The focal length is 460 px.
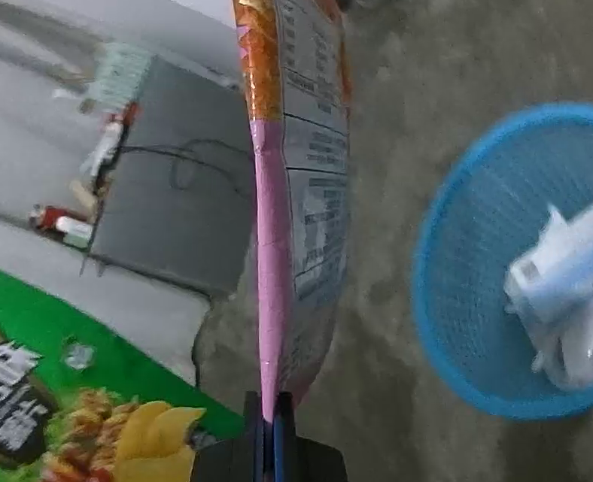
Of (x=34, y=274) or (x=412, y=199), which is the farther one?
(x=34, y=274)

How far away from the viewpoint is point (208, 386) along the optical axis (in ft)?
3.78

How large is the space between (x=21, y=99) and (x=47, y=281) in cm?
59.6

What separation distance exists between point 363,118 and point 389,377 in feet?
1.88

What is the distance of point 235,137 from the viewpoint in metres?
1.26

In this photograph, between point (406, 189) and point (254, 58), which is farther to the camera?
point (406, 189)

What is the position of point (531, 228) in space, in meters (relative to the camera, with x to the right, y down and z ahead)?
(0.254, -0.019, 0.456)

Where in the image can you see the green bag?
[20,396]

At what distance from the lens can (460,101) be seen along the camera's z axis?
762 mm

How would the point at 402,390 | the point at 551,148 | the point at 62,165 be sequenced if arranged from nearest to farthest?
1. the point at 551,148
2. the point at 402,390
3. the point at 62,165

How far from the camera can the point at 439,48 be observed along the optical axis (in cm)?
85.6

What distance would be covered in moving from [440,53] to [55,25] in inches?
45.66

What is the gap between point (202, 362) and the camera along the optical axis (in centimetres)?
124.0

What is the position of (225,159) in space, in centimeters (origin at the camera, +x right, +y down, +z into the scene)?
(-19.1, -22.6, 124.2)

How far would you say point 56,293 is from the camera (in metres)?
1.12

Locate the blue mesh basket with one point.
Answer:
(449, 193)

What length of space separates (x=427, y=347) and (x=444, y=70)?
638mm

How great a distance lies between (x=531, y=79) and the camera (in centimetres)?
63.6

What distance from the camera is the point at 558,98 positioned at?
1.912 ft
